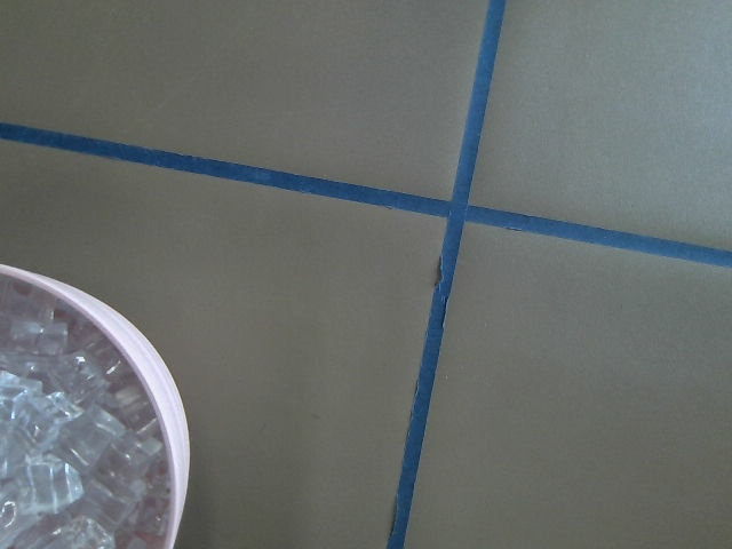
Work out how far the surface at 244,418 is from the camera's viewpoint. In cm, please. approx. 32.7 cm
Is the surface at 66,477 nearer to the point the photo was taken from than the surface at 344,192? yes
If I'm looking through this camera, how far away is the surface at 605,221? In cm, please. approx. 32.2 cm
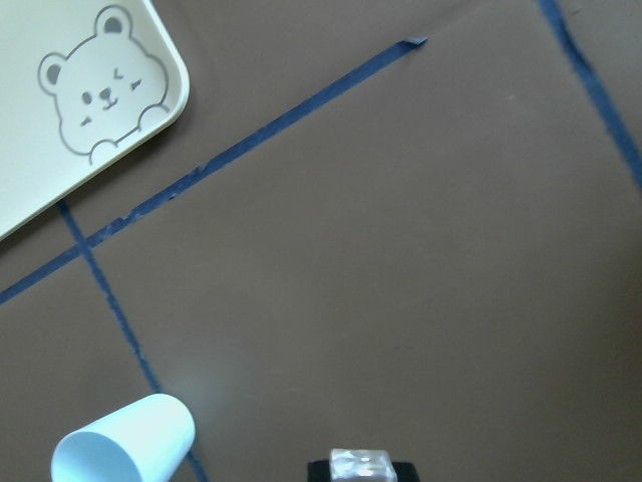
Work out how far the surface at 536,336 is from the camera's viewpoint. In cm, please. approx. 31.2 cm
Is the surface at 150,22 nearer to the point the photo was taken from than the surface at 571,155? no
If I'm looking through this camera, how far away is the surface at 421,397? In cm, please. approx. 33.5 cm
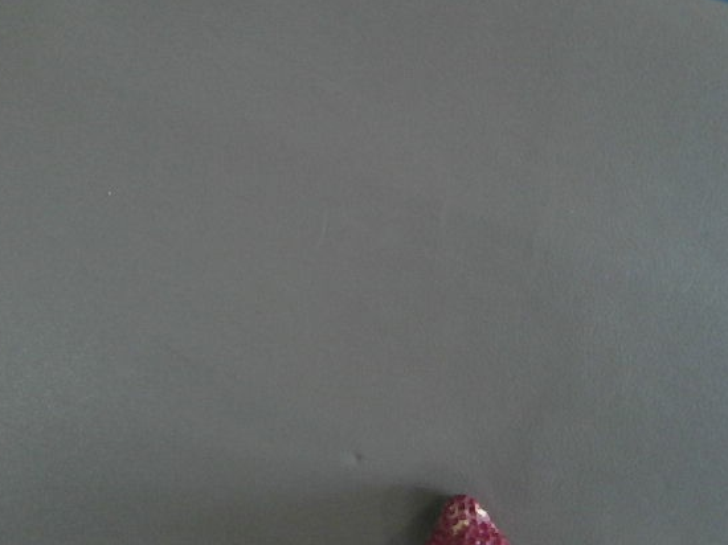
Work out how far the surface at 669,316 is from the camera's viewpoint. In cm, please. approx. 16.6 cm
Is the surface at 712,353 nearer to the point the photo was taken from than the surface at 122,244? yes
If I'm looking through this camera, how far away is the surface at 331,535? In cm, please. approx. 18.4 cm
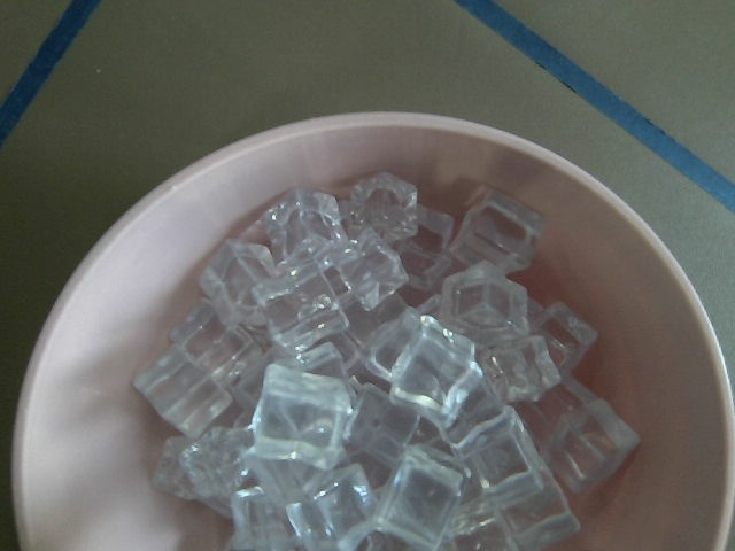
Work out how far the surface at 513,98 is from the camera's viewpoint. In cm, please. approx. 24.0 cm
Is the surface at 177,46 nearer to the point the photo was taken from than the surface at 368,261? no
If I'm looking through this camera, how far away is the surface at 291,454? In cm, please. approx. 17.8 cm
